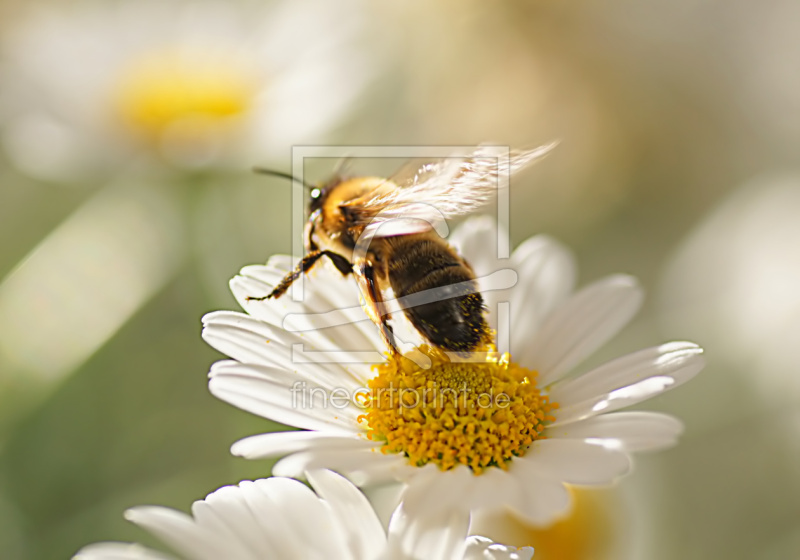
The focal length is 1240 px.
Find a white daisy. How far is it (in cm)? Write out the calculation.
Pixel: (451, 434)
Opposite edges: (211, 374), (699, 370)
Size in pixels = sqrt((699 - 211)^2 + (374 - 370)^2) = 488 px
Real size: about 3.4 cm
Depth = focal length * real size / size in pixels = 1240 * 3.4 / 488 = 8.6 cm
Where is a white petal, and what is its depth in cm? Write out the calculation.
Pixel: (281, 349)
Opposite edges: (203, 323), (367, 377)
Size in pixels = sqrt((367 - 203)^2 + (377 - 323)^2) = 173 px
Real size: about 1.2 cm
Depth = focal length * real size / size in pixels = 1240 * 1.2 / 173 = 8.6 cm
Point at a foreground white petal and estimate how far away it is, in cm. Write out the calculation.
Pixel: (582, 326)
Opposite edges: (533, 368), (636, 281)
Size in pixels = sqrt((636 - 533)^2 + (368 - 281)^2) = 135 px
Real size: about 1.1 cm
Depth = focal length * real size / size in pixels = 1240 * 1.1 / 135 = 10.1 cm
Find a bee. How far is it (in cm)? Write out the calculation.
Pixel: (409, 243)
Opposite edges: (259, 300), (550, 147)
Size in pixels = sqrt((550 - 259)^2 + (300 - 147)^2) = 329 px
Real size: about 2.4 cm
Depth = focal length * real size / size in pixels = 1240 * 2.4 / 329 = 9.0 cm
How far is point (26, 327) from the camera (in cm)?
11.2
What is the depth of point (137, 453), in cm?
11.7
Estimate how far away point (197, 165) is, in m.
0.128
